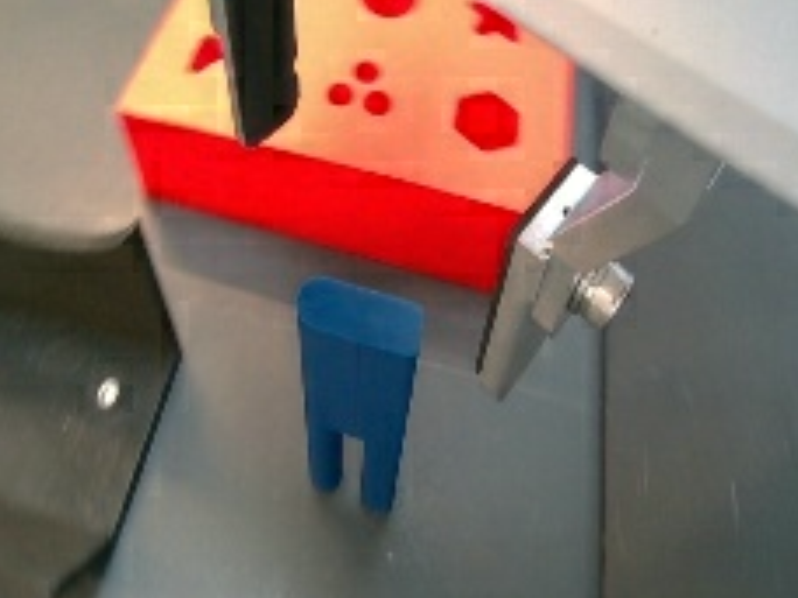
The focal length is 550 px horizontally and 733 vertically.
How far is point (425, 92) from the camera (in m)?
0.29
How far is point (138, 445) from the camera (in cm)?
25.0
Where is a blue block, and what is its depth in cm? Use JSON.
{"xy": [358, 344], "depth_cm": 16.5}
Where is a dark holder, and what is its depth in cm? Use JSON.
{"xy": [36, 414], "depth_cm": 25.5}
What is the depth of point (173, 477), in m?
0.25
